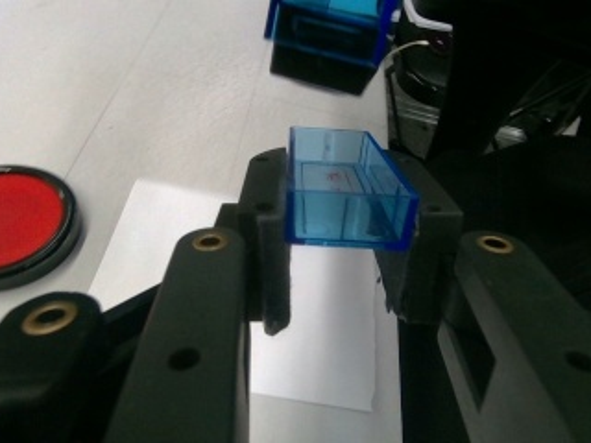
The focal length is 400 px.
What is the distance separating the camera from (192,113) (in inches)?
11.07

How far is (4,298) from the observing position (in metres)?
0.190

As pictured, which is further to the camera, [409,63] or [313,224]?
[409,63]

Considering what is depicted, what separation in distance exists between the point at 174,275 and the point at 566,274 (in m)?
0.271

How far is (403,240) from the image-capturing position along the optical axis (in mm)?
87

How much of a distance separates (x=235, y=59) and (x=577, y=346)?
1.049ft

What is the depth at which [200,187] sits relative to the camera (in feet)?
0.810

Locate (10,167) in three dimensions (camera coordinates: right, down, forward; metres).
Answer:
(-0.151, -0.029, 0.214)

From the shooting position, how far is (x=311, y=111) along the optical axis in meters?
0.308

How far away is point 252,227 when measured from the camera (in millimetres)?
86

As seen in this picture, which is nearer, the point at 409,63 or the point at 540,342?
the point at 540,342

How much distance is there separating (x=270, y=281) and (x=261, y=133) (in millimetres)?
209

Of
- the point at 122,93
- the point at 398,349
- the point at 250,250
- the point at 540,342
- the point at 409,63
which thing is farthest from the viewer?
the point at 409,63

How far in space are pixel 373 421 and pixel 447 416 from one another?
0.043 metres

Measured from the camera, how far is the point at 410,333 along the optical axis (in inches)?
8.87

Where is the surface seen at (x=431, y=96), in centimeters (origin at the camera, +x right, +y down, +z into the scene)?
(27.8, -25.5, 81.3)

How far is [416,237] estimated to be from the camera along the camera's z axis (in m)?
0.086
